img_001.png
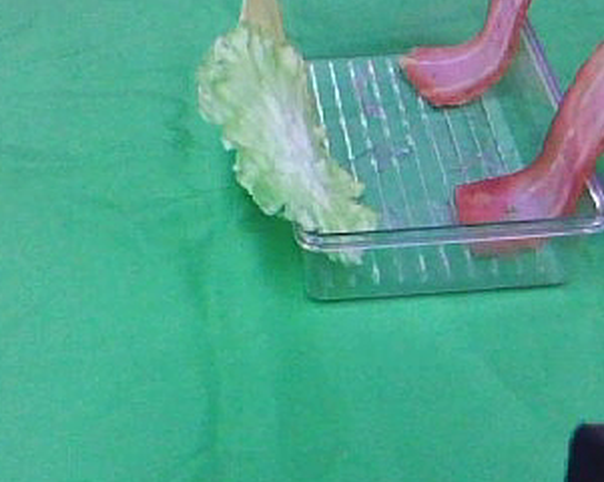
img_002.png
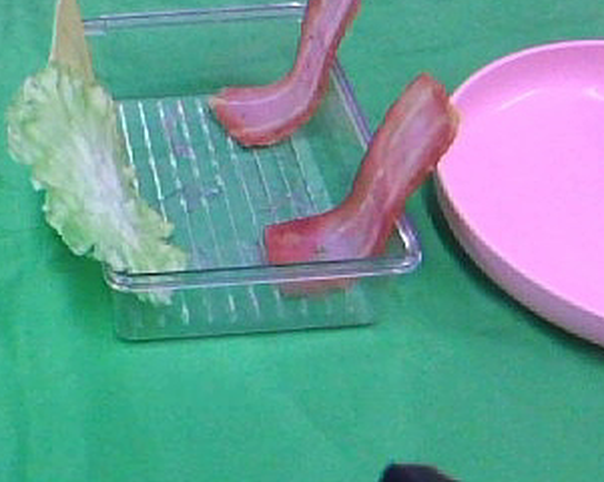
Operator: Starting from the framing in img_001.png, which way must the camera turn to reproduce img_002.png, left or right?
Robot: right
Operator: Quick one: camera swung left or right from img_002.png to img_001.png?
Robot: left
